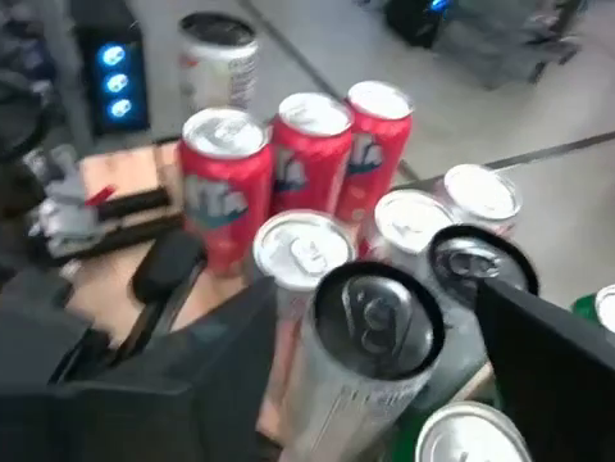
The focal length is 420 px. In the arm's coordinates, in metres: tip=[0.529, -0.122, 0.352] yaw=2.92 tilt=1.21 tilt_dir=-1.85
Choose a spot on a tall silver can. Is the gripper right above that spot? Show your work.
Tall silver can: at (370, 339)
Where the gripper would land: (341, 425)
Error right in the picture ≈ 0.006 m
Error up in the picture ≈ 0.018 m
Picture right, in the arm's axes = (cos(yaw), sin(yaw)) = (cos(2.92), sin(2.92)) = (-0.976, 0.220)
Picture up, in the arm's axes = (-sin(yaw), cos(yaw)) = (-0.220, -0.976)
Move = error right × picture right + error up × picture up = 0.006 × (-0.976, 0.220) + 0.018 × (-0.220, -0.976) = (-0.010, -0.016) m
Target = tip + move = (0.529, -0.122) + (-0.010, -0.016) = (0.519, -0.138) m
Length of the move = √((-0.010)² + (-0.016)²) = 0.019 m
Lined up (within 0.02 m)? 0.019 < 0.02, so yes
